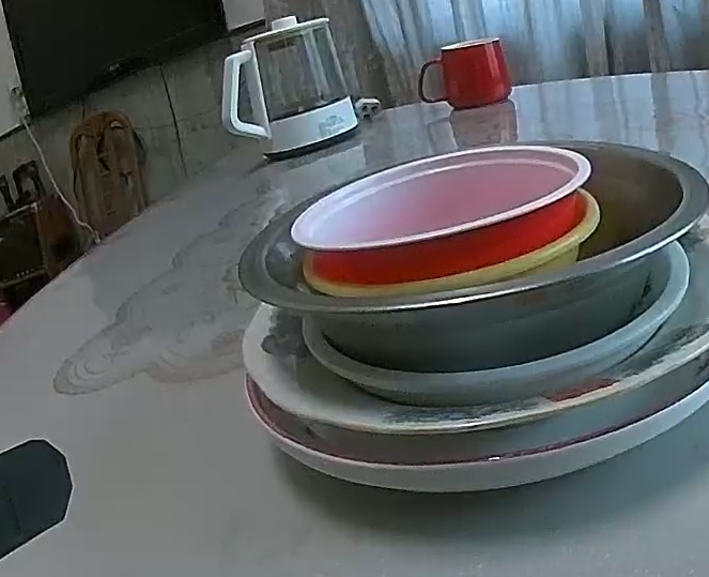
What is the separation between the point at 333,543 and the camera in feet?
0.666

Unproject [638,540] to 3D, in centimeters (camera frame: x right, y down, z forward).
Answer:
(7.9, 7.0, 16.3)

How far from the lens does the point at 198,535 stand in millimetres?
229

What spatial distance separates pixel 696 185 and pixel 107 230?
259.0cm

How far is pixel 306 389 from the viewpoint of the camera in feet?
0.737

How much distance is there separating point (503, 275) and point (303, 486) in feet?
0.348

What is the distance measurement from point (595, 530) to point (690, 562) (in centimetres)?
3.1

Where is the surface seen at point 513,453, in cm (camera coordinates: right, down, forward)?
(4.3, 4.5, 17.0)

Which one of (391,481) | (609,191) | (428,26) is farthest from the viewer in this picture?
(428,26)

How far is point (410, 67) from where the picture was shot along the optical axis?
2010 mm

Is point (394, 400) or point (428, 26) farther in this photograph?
point (428, 26)

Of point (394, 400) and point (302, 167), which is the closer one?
point (394, 400)

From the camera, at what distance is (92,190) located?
2.497 metres

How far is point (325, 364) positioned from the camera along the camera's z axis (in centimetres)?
23.2

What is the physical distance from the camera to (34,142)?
100.72 inches

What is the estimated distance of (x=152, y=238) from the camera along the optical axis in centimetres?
69.0

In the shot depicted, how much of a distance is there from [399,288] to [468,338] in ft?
0.107

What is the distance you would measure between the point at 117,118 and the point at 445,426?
2.515 metres

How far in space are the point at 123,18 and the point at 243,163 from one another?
5.581 ft

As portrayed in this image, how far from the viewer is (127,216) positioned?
98.18 inches

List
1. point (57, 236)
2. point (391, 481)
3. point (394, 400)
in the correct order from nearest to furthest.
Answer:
point (391, 481)
point (394, 400)
point (57, 236)

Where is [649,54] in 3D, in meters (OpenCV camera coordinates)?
(0.826, -0.738, 1.749)
